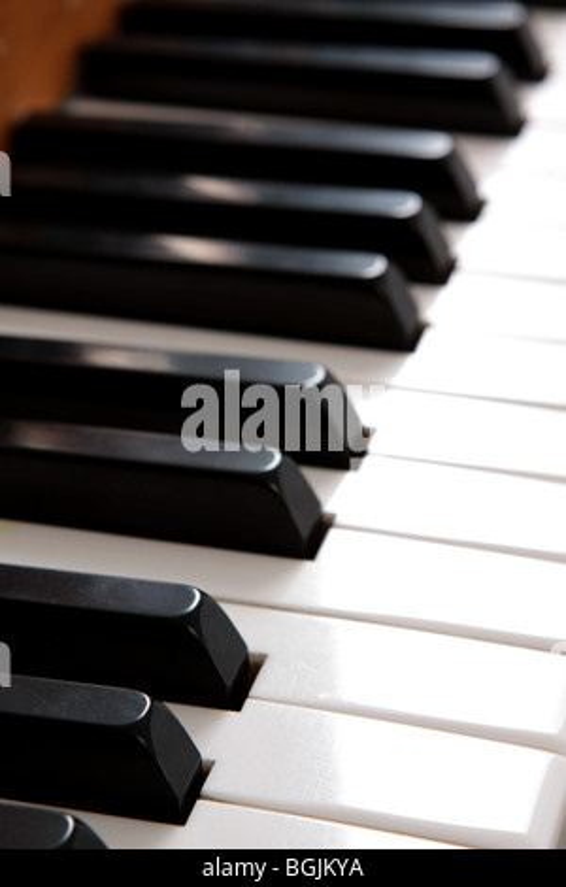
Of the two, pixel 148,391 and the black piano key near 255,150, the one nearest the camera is pixel 148,391.
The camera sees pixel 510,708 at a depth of 32.2 centimetres.
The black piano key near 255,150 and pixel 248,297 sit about 4.9 centimetres from each other.
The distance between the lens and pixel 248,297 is 40.2 centimetres.
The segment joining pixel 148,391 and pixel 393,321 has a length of 4.6 centimetres.
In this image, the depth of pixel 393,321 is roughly 39.6 centimetres.
